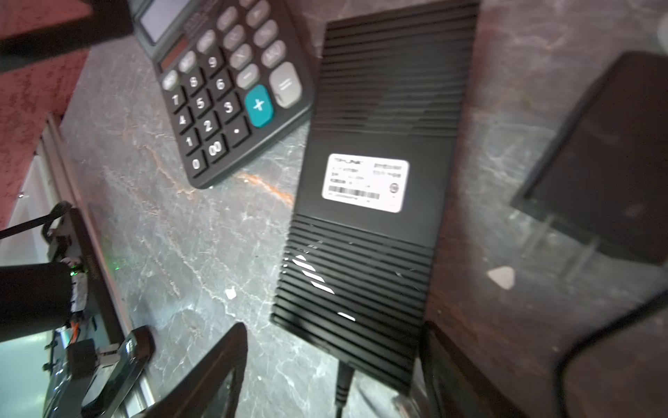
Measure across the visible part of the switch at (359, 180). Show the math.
Physical size ≈ 6.4 cm
Edges: (301, 169), (445, 197)
Apparent size = √((445 - 301)² + (197 - 169)²) = 147 px
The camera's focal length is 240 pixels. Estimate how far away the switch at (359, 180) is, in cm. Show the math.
Depth = focal length × physical size / apparent size = 240 × 6.4 / 147 = 10.4 cm
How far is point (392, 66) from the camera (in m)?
0.102
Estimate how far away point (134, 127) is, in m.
0.249
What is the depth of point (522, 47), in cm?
10.1
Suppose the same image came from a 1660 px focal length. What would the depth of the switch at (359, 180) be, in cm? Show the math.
Depth = focal length × physical size / apparent size = 1660 × 6.4 / 147 = 72.3 cm
